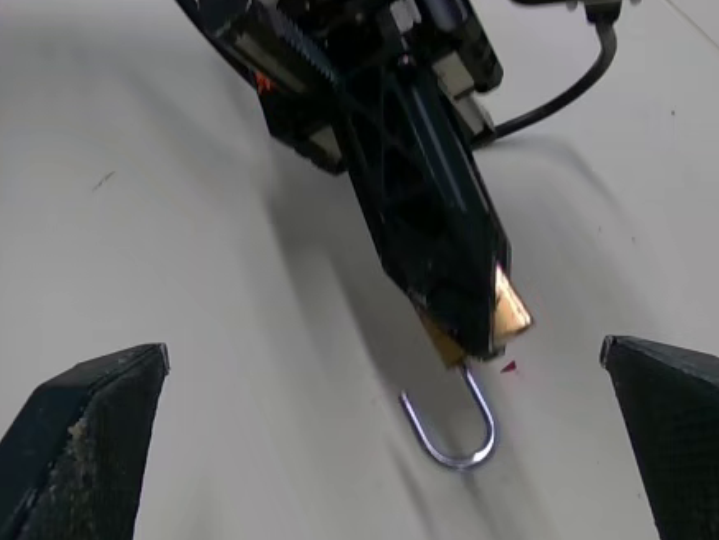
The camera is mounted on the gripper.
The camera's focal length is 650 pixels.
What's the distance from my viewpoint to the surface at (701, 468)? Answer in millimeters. 78 mm
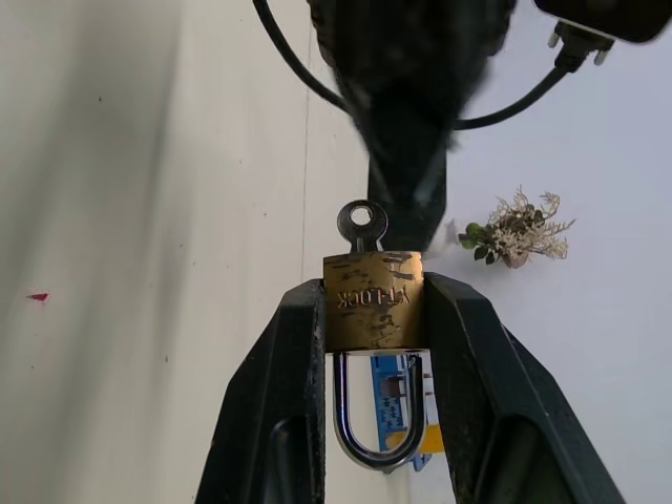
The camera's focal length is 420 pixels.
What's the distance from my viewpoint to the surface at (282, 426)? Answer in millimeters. 61 mm
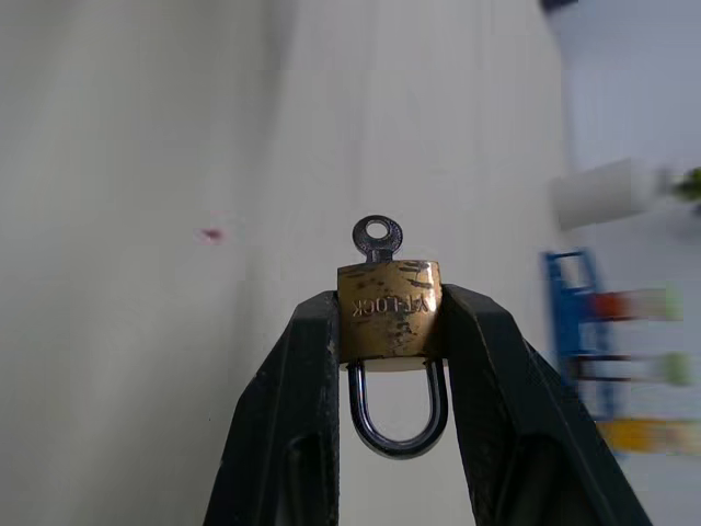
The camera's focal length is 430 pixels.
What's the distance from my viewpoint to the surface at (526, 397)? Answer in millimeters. 62 mm
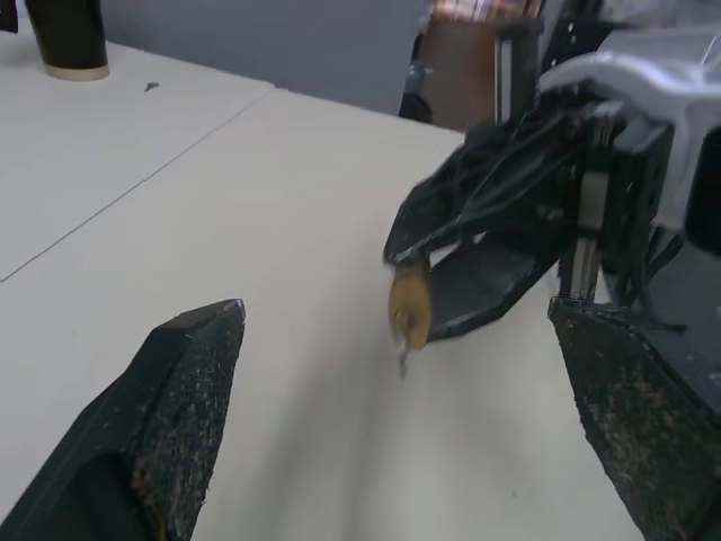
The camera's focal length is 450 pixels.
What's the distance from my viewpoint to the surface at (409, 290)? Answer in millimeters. 109 mm
